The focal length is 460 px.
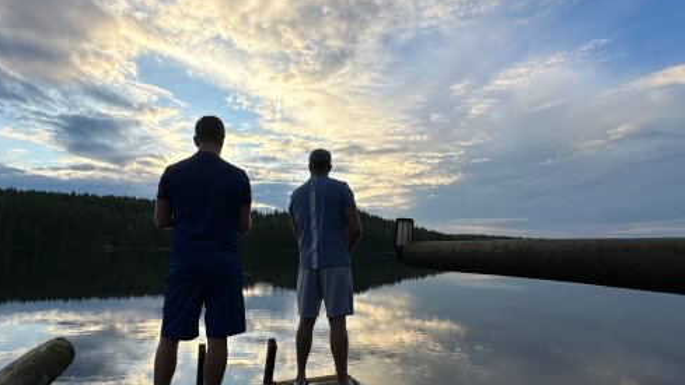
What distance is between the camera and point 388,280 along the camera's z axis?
191ft

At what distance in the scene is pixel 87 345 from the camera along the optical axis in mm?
16037

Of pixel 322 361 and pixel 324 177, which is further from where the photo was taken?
pixel 322 361

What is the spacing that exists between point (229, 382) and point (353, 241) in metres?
8.16

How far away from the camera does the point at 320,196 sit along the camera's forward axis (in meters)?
5.19

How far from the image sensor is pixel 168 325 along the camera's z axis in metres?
3.67

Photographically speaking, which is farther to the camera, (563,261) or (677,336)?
(677,336)

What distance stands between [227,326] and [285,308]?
25808 mm

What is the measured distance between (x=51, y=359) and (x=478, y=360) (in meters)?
16.3

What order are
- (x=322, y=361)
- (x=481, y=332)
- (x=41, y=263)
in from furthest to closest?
(x=41, y=263), (x=481, y=332), (x=322, y=361)

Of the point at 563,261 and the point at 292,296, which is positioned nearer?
the point at 563,261

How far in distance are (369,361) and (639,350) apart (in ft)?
45.1

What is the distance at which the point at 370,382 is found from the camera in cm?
1325

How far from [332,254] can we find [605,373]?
16.2 meters

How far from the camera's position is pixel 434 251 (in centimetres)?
395

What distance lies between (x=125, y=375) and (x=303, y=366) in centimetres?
950

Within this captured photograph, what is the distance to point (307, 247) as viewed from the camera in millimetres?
5267

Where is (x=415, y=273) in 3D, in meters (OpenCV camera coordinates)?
(12.23, 14.18, 79.94)

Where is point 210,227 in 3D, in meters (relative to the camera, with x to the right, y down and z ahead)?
(-1.11, 0.30, 3.75)

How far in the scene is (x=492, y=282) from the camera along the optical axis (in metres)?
65.6

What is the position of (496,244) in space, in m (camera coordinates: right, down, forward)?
(0.98, 0.34, 3.05)

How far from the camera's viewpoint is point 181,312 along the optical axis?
12.1 feet

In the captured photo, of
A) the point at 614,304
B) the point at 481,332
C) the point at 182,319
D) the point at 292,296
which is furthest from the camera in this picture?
the point at 614,304
